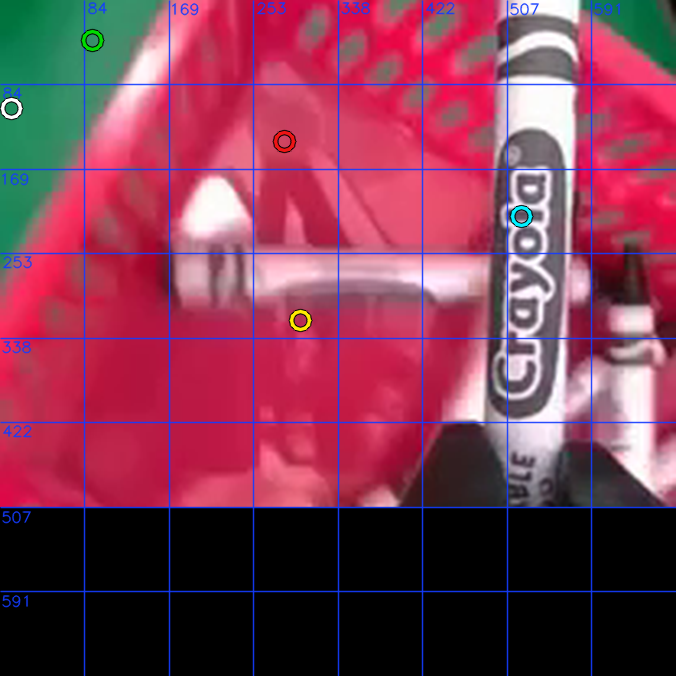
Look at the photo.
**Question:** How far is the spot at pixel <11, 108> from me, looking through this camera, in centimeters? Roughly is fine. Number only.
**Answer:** 18

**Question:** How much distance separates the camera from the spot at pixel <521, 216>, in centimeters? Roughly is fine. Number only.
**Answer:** 10

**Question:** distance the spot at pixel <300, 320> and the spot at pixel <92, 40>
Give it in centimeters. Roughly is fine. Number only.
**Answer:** 6

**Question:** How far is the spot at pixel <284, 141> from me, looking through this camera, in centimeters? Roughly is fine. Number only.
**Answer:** 19

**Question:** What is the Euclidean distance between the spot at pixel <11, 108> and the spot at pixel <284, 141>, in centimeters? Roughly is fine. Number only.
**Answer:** 5

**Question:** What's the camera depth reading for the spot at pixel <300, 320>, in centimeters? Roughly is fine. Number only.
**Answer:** 19

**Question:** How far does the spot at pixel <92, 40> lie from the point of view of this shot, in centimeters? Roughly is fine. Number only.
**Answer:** 18

